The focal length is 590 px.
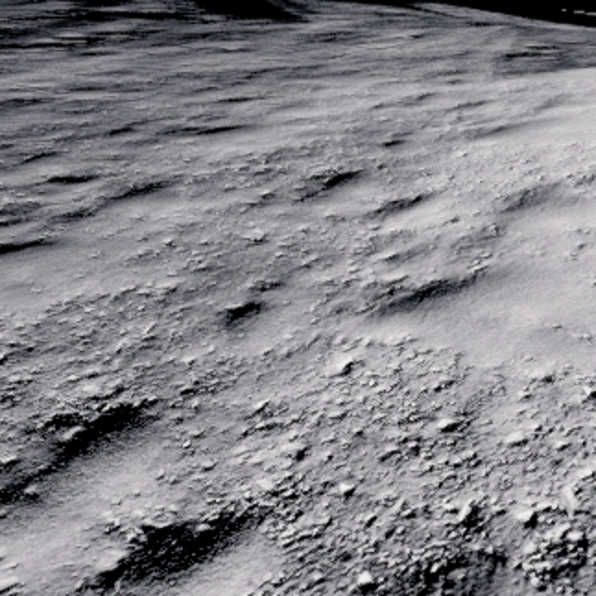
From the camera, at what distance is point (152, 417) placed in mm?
3503

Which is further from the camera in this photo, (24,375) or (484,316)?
(24,375)

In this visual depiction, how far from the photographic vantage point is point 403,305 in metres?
4.10

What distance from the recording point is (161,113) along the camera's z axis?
32.8 ft

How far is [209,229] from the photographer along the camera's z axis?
5761 mm

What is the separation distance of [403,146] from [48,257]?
14.0ft

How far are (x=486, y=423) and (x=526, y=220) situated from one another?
2.53m

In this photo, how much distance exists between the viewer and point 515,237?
4624 millimetres

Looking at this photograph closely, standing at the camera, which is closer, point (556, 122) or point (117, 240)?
point (117, 240)

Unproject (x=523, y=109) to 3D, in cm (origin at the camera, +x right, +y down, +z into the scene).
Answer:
(321, -264, 828)

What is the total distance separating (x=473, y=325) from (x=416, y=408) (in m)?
0.84

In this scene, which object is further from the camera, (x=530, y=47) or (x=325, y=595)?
(x=530, y=47)

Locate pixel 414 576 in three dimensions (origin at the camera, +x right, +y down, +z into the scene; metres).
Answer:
(0.47, 1.12, 2.25)

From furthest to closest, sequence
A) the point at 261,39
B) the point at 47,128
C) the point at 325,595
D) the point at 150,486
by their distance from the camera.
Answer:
1. the point at 261,39
2. the point at 47,128
3. the point at 150,486
4. the point at 325,595

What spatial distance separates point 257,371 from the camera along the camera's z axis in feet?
12.4

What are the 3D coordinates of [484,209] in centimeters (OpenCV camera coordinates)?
(170, -79, 526)

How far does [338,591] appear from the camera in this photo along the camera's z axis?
2.28 metres

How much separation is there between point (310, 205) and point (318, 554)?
4116 millimetres

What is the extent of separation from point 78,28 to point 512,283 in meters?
16.4

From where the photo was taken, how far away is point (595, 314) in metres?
3.45

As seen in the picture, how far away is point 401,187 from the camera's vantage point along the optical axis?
6265mm

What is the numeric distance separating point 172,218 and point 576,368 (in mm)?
4218

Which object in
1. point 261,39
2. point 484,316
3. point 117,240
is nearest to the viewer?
point 484,316
